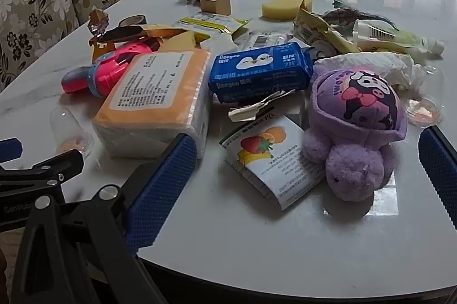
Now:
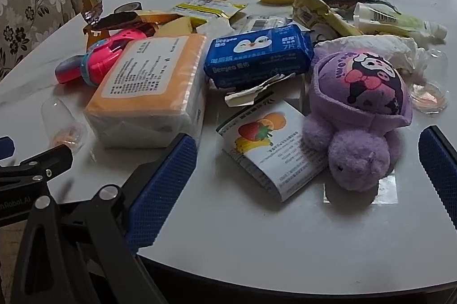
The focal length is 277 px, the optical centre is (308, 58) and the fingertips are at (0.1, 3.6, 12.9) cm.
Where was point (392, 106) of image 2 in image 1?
[386, 122]
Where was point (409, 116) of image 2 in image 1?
[404, 130]
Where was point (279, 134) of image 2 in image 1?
[279, 147]
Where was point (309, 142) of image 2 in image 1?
[308, 155]
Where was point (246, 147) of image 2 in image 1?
[248, 159]
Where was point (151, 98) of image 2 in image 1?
[158, 111]
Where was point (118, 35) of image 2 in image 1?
[124, 48]
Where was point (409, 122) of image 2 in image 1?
[403, 136]
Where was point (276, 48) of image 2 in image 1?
[277, 65]
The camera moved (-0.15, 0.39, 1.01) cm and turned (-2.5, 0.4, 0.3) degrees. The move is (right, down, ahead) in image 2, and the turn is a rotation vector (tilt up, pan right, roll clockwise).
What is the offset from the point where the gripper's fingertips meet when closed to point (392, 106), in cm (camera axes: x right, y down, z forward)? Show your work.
Same point in image 1: (386, 122)
Lens distortion: small
Corrected for the turn = (386, 122) rotated by (2.5, -0.4, -0.3) degrees = (384, 109)
Parallax in x = 384 - 392 = -8 px, too small to triangulate
Depth by eye ≈ 16.4 cm
Right of the camera ≈ 5.2 cm
Down from the camera ≈ 3.0 cm
From the fingertips = (right, down, depth) - fingertips = (5.2, 3.0, 16.4) - (0.1, 3.6, 12.9) = (5.1, -0.6, 3.5) cm
Would closing now pinch that exact spot? no
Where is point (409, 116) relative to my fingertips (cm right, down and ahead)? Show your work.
Same point in image 1: (404, 130)
Lens distortion: small
Corrected for the turn = (404, 130) rotated by (2.5, -0.4, -0.3) degrees = (401, 117)
Parallax in x = 401 - 409 = -8 px, too small to triangulate
Depth by eye ≈ 17.4 cm
Right of the camera ≈ 6.8 cm
Down from the camera ≈ 3.9 cm
From the fingertips = (right, down, depth) - fingertips = (6.8, 3.9, 17.4) - (0.1, 3.6, 12.9) = (6.7, 0.3, 4.5) cm
Would closing now pinch that exact spot? no
